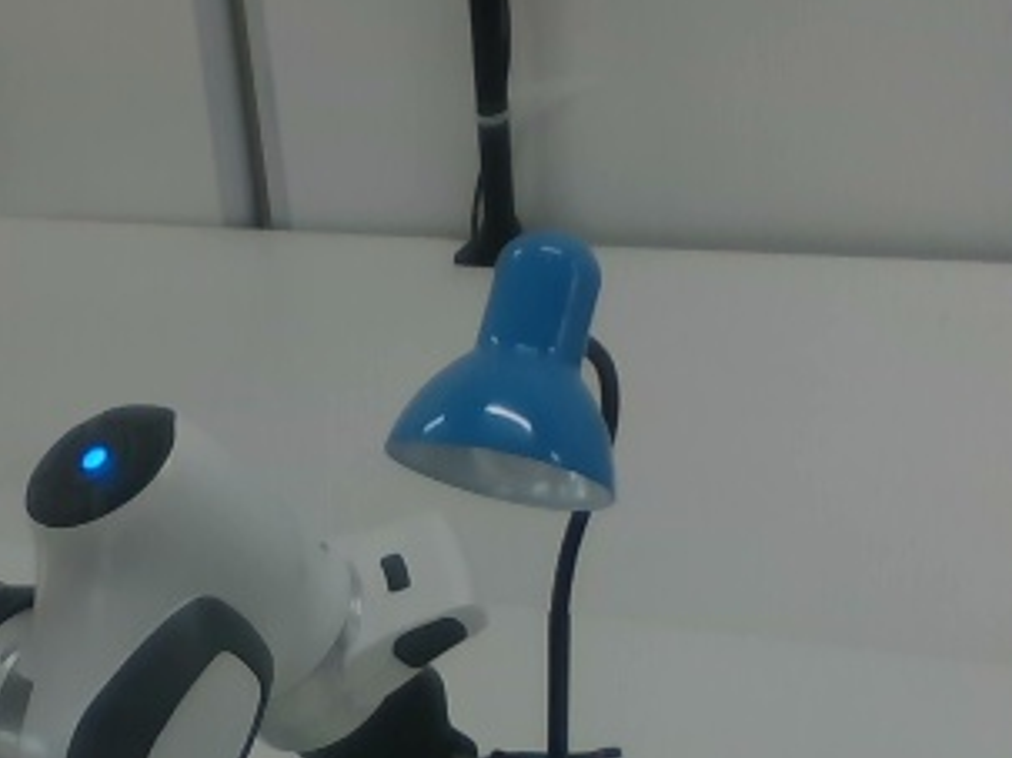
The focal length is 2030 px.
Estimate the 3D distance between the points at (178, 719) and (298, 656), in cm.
8.7
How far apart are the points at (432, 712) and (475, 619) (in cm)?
7.2
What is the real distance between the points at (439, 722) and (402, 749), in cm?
2.4
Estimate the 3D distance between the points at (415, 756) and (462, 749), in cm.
3.2
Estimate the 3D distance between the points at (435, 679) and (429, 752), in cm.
3.5
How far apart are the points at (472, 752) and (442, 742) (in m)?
0.023
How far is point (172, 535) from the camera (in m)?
0.794
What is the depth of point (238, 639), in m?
0.815
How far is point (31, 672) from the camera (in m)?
0.804
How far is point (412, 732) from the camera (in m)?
0.927
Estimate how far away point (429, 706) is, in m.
0.933
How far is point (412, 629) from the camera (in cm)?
87.3
